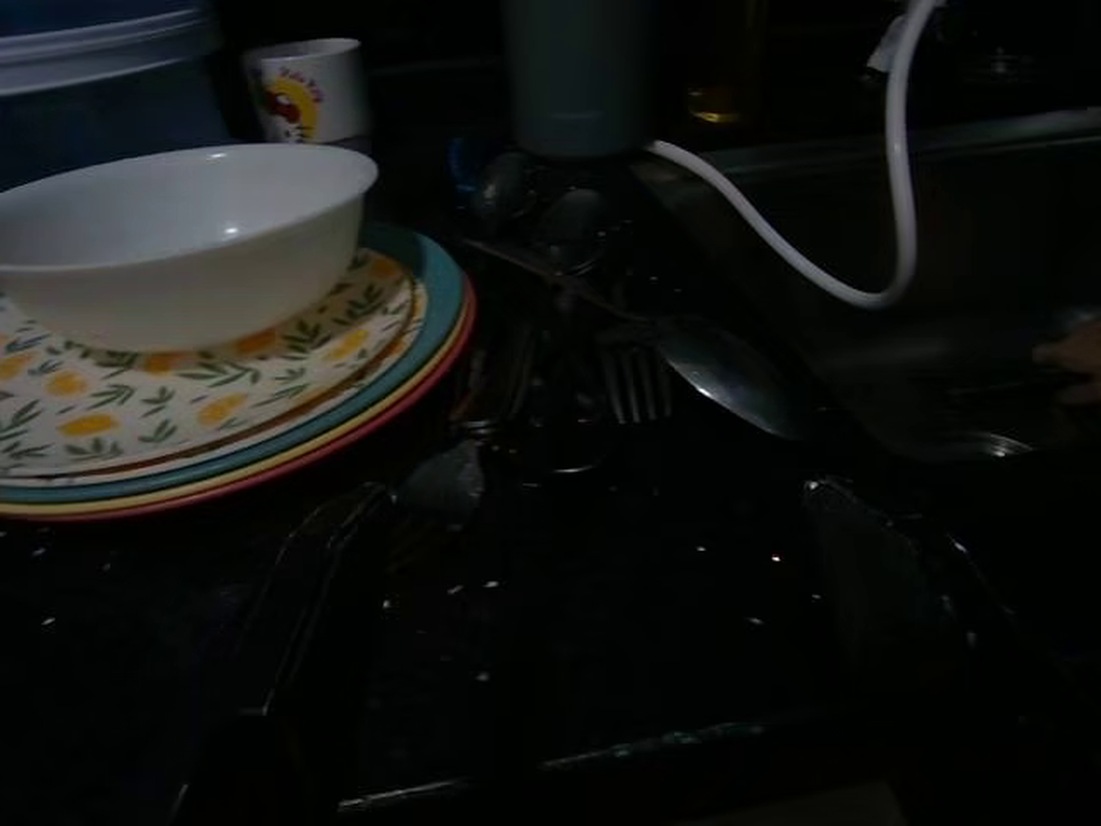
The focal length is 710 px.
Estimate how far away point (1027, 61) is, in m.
0.611
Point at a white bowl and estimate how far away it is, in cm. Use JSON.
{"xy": [140, 274], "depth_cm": 21.8}
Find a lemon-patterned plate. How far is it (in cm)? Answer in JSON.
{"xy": [81, 408], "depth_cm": 22.4}
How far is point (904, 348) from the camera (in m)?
0.640
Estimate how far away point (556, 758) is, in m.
0.145
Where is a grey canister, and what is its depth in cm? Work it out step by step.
Position in the image: (578, 52)
Opposite edges: (510, 79), (647, 79)
Apparent span = 647 - 510 = 137 px
Physical span: about 9.4 cm
Distance from the camera = focal length * physical span / apparent span = 710 * 9.4 / 137 = 48.7 cm
